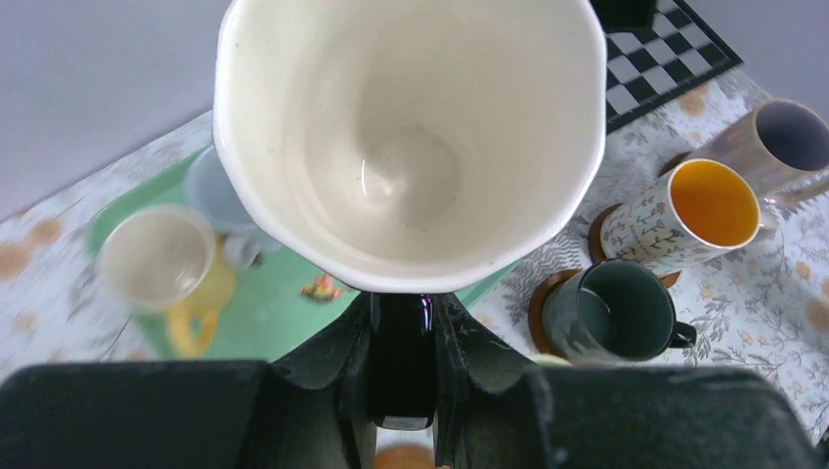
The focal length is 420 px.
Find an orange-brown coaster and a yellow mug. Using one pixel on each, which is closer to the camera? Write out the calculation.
Orange-brown coaster: pixel (594, 234), depth ≈ 47.7 cm
Yellow mug: pixel (162, 264), depth ≈ 33.5 cm
Comparison: 33.5 < 47.7
Closer to the camera: yellow mug
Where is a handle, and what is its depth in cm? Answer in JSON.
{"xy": [196, 347], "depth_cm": 36.3}
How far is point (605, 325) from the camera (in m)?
0.42
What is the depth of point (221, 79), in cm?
8.7
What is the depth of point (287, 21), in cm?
10.0
